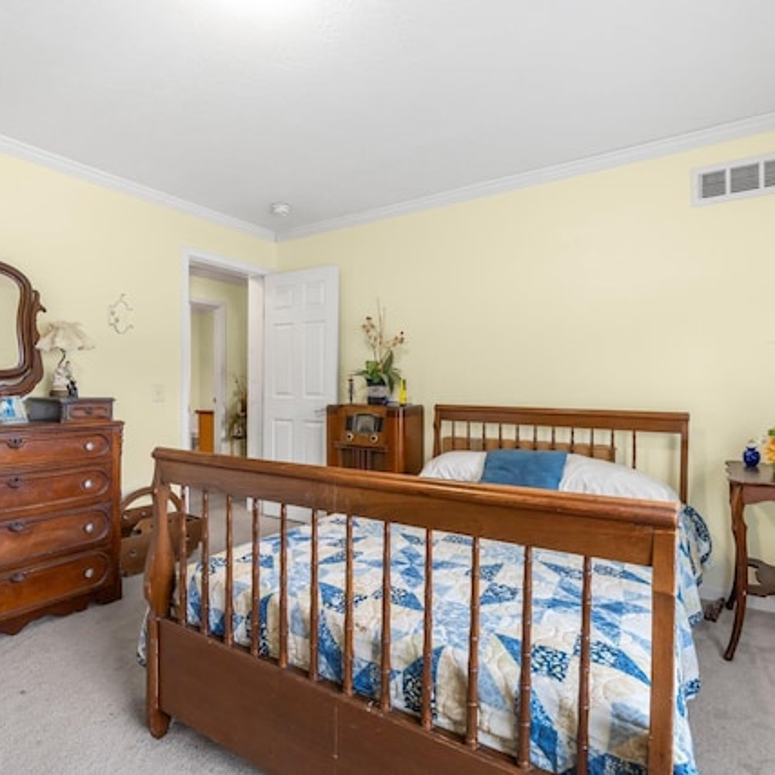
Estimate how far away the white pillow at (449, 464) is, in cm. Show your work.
Edges: (425, 463), (483, 468)
True size ≈ 35.1 cm
Size in pixels = √((483 - 425)² + (468 - 463)²) = 58 px
Focal length ≈ 500 px
Depth = focal length · true size / size in pixels = 500 · 35.1 / 58 = 302.6 cm
